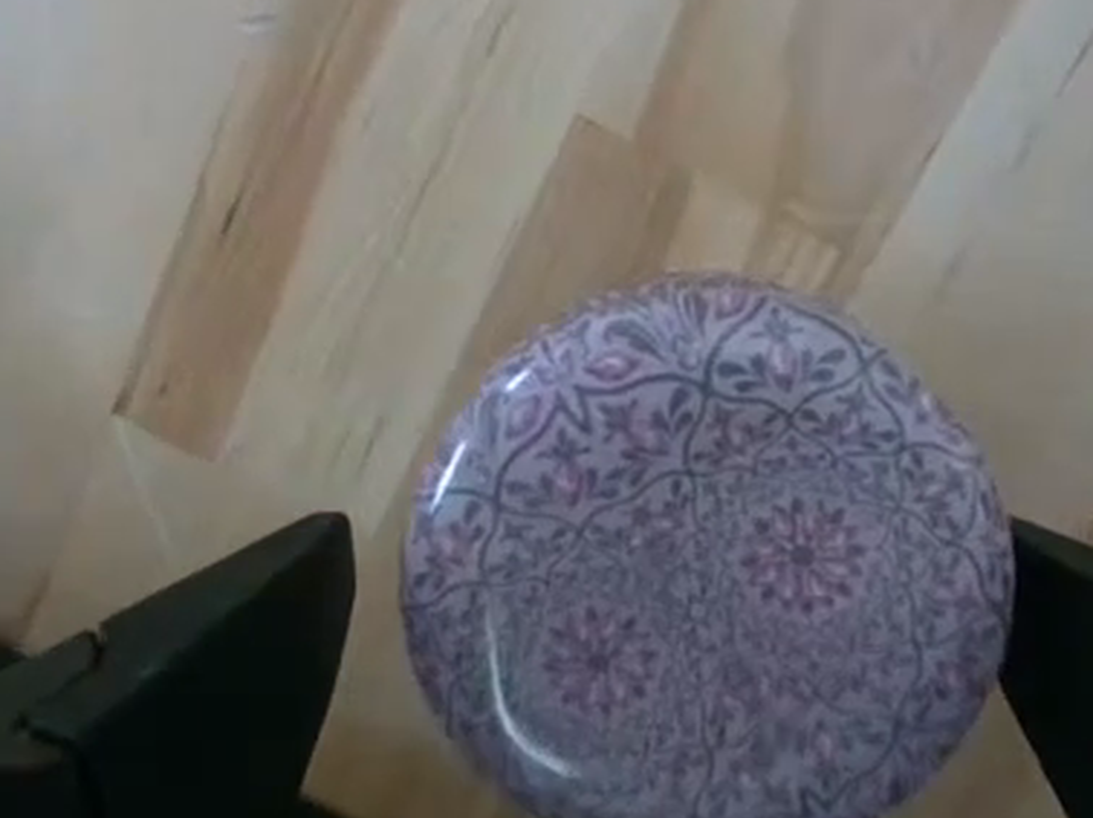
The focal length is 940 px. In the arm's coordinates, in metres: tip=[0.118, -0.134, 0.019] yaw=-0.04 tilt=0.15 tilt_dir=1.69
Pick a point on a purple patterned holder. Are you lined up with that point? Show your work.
Purple patterned holder: pixel (709, 565)
Where the gripper would land: (667, 555)
Gap right in the picture ≈ 0.003 m
Gap up in the picture ≈ 0.006 m
Picture right, in the arm's axes = (cos(yaw), sin(yaw)) = (cos(-0.04), sin(-0.04)) = (0.999, -0.040)
Picture up, in the arm's axes = (-sin(yaw), cos(yaw)) = (0.040, 0.999)
Move = gap right · picture right + gap up · picture up = 0.003 · (0.999, -0.040) + 0.006 · (0.040, 0.999) = (0.003, 0.006) m
New position = tip + move = (0.118, -0.134) + (0.003, 0.006) = (0.121, -0.128) m
Length of the move = √(0.003² + 0.006²) = 0.007 m
Lined up (within 0.02 m)? 0.007 < 0.02, so yes
